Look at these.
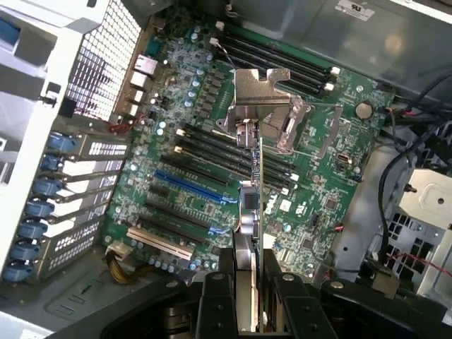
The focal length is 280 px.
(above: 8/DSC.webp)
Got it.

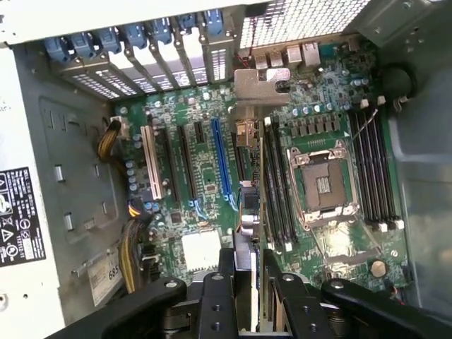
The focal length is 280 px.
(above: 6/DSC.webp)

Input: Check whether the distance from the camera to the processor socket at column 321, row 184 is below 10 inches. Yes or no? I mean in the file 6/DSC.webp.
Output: no
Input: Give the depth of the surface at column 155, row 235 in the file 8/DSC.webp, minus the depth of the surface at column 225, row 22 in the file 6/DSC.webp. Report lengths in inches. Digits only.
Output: 5.4
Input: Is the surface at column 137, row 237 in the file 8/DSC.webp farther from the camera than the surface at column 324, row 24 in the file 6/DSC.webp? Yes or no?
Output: yes
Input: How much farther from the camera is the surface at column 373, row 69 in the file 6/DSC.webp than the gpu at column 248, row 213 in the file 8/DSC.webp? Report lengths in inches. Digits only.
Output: 7.2
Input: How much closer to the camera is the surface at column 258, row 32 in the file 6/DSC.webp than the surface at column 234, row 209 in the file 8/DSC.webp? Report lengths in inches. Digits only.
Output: 3.6
